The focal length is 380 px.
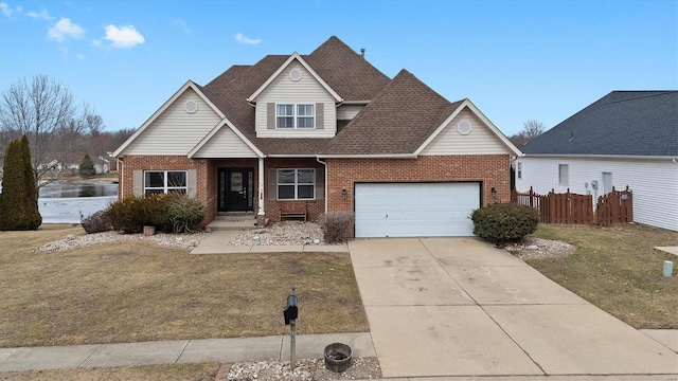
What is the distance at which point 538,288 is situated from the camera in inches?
336

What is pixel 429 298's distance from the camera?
7.89 meters

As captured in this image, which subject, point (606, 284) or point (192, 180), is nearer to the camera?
point (606, 284)

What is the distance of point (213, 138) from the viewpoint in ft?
50.1

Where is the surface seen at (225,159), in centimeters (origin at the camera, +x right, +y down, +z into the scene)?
(-508, -139, 1702)

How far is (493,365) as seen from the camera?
521 centimetres

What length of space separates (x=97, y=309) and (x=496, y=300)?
789cm

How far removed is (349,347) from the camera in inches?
209

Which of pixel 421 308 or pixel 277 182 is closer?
pixel 421 308

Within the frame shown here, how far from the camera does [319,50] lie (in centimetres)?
2084

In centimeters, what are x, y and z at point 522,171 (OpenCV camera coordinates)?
(1414, -143, 2936)

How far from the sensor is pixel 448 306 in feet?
24.5

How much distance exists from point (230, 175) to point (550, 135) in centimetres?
2279

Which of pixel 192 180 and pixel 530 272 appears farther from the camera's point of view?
pixel 192 180

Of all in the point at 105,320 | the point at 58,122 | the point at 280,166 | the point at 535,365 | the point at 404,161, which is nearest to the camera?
the point at 535,365

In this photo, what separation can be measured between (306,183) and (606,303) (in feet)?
40.1

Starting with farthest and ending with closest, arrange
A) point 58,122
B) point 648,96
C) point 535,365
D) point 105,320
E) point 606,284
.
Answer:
1. point 58,122
2. point 648,96
3. point 606,284
4. point 105,320
5. point 535,365

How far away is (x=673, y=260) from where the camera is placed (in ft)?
34.9

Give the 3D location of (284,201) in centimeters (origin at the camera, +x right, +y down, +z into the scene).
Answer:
(-246, 50, 1720)

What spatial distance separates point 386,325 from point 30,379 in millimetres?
5025

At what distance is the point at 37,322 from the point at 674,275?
1374 centimetres

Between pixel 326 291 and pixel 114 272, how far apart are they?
5.72 metres

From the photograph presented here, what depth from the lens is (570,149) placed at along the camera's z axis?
22.6 m
